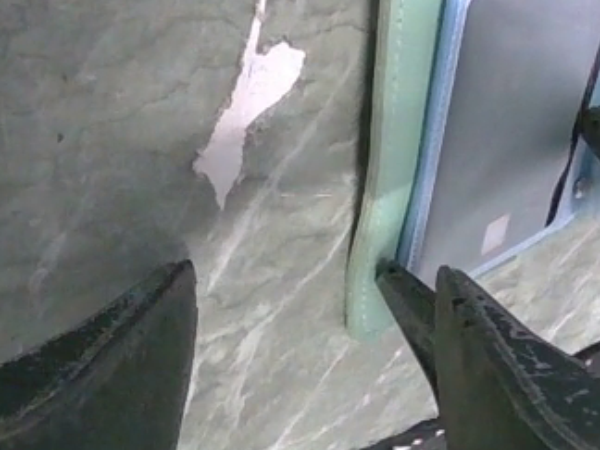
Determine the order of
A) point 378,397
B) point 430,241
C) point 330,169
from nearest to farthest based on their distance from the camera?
point 330,169, point 430,241, point 378,397

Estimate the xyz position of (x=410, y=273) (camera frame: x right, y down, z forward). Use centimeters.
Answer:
(2.6, 1.1, 18.5)

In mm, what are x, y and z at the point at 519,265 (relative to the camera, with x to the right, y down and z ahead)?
(66, 12, 237)

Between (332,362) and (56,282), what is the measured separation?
0.288 feet

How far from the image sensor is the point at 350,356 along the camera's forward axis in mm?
211

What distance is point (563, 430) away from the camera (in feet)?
0.243

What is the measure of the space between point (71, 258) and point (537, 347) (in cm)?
7.9

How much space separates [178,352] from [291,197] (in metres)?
0.040

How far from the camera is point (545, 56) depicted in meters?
0.173

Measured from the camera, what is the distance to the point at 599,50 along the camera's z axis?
0.185m

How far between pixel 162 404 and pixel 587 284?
19.4cm

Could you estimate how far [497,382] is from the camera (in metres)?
0.091

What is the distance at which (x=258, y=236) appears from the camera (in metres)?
0.163

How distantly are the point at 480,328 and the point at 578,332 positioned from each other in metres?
0.209

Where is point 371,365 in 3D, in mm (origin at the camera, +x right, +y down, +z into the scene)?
(20, 38, 219)

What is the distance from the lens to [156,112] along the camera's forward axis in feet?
0.429

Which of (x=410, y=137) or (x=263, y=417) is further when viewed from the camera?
(x=263, y=417)

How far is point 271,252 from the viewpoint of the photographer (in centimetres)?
16.8

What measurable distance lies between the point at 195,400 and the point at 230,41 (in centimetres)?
8.7

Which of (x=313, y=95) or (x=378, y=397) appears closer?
(x=313, y=95)

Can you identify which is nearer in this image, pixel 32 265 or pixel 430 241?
pixel 32 265

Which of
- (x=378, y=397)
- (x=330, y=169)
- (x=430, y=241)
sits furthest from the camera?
(x=378, y=397)

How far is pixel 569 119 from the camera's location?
19.4 centimetres
